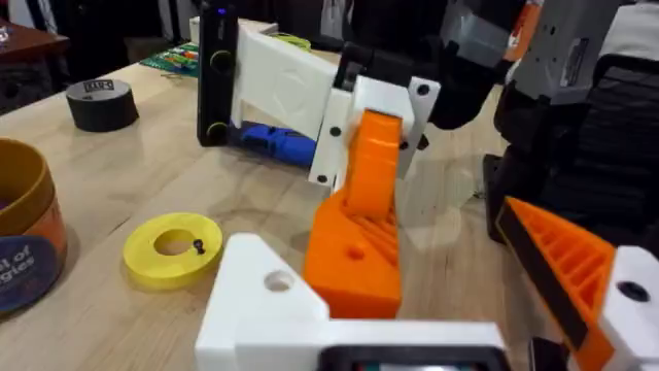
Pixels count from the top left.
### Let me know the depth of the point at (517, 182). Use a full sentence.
The z-distance from the camera to the point at (517, 182) is 17.2 inches.

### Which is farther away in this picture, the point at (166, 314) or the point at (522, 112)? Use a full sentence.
Comparing the point at (522, 112) and the point at (166, 314), the more distant object is the point at (522, 112).

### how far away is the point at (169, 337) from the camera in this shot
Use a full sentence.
The z-distance from the camera to the point at (169, 337) is 11.7 inches.

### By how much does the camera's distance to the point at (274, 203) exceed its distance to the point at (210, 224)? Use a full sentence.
Relative to the camera, the point at (274, 203) is deeper than the point at (210, 224) by 2.5 inches.

